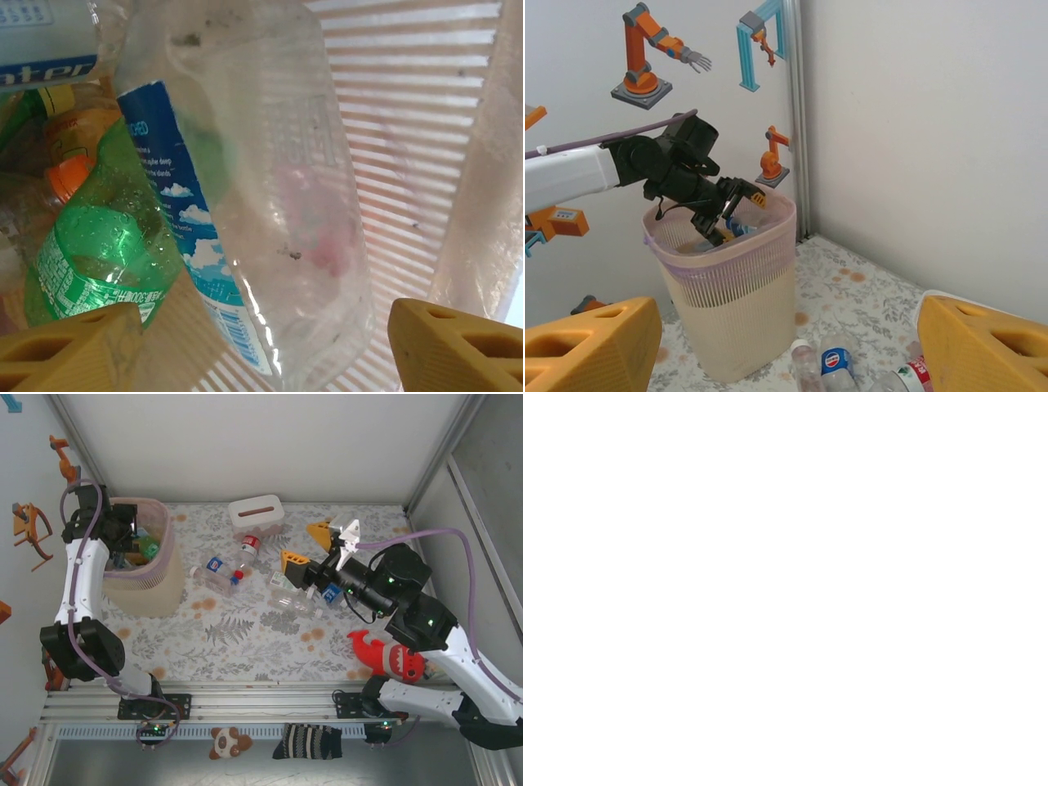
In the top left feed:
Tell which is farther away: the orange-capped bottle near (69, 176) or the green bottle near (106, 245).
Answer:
the orange-capped bottle
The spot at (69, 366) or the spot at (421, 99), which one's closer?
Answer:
the spot at (69, 366)
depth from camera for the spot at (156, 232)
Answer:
133 mm
